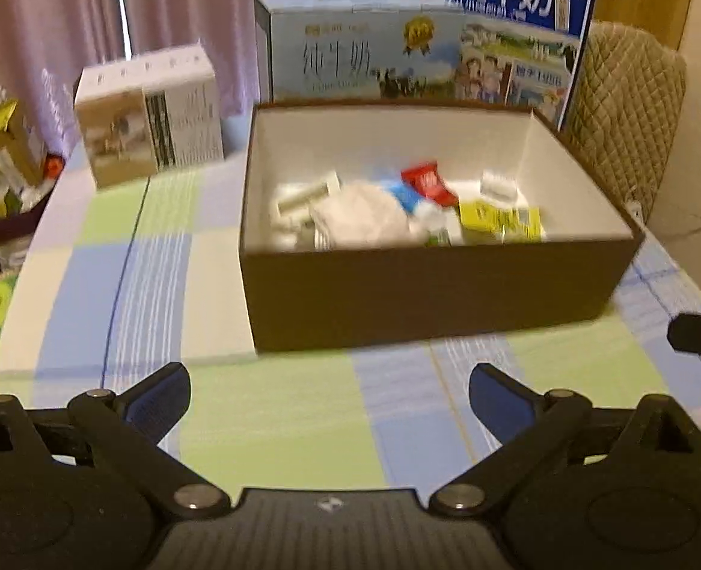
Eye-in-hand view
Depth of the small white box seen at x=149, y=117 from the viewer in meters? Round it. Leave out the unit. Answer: 0.48
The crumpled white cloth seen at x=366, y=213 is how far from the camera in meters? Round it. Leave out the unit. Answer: 0.41
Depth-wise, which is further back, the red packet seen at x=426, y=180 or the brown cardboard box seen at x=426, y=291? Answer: red packet
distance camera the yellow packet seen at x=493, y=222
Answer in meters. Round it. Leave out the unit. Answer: 0.50
